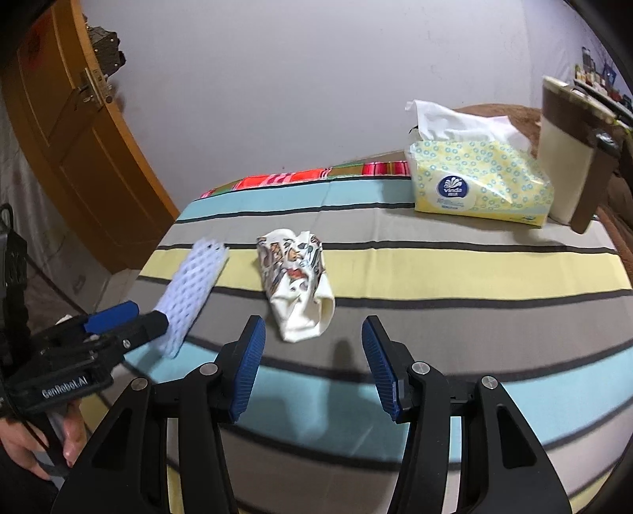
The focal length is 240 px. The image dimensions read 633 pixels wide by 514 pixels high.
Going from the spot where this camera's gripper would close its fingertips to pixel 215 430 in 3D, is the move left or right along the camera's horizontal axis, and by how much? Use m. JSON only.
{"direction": "left", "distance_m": 0.027}

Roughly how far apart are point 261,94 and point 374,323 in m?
1.097

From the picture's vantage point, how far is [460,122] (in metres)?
0.162

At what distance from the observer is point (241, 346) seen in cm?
9.2

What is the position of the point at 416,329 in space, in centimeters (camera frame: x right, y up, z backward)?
(6.5, -4.2, -13.6)

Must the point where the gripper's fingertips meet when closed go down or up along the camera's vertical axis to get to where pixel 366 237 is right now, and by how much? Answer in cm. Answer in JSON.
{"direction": "up", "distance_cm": 5.6}

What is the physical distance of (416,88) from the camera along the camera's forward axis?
84.9 cm

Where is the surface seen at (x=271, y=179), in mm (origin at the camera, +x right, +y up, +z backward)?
(-53, 112, -317)

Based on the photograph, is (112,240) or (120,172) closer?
(120,172)

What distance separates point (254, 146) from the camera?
3.442 ft

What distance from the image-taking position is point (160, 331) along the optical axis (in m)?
0.141

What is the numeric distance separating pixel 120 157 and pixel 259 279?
792mm

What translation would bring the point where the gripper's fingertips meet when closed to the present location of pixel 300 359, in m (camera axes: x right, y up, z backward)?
(-0.008, -0.025, -0.015)

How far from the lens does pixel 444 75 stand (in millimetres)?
778

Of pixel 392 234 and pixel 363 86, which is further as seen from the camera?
pixel 363 86

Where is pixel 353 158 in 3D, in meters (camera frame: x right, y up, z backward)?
(0.217, 0.517, -1.132)

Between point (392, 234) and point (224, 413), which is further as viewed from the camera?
point (392, 234)

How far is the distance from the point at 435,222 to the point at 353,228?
0.240 ft

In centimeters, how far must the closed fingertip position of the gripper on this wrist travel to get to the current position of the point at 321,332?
2.6

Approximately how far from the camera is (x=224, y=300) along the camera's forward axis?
19.3 cm

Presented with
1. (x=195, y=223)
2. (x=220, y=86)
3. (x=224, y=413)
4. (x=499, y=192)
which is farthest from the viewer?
(x=220, y=86)

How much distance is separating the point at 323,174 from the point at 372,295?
0.598 ft

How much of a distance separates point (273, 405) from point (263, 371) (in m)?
0.025

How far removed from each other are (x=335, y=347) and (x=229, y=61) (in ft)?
3.702

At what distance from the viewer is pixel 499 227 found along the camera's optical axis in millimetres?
163

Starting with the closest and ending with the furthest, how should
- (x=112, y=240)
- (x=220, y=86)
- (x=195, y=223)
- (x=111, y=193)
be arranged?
(x=195, y=223) → (x=111, y=193) → (x=220, y=86) → (x=112, y=240)

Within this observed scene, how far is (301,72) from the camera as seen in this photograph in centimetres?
80.3
